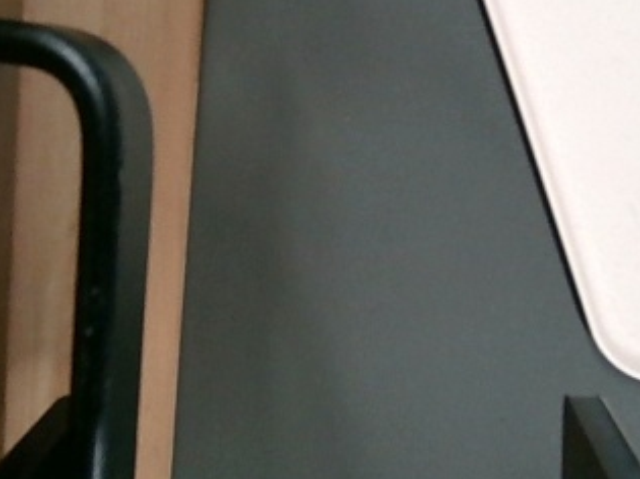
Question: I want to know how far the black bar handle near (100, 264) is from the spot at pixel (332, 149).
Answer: Straight line: 27.8 centimetres.

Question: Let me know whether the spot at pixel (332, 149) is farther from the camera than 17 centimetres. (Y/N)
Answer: Y.

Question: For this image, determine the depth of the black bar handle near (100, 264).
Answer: The depth is 13.0 centimetres.

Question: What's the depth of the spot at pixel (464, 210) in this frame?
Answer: It's roughly 39.0 centimetres from the lens.

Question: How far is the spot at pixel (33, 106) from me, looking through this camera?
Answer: That's 17.5 centimetres.

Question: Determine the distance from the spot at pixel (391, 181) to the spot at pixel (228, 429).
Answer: About 16.7 centimetres apart.

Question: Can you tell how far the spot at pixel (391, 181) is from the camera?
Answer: 39.6 centimetres, roughly.

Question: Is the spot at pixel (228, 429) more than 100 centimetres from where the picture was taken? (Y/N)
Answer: N.

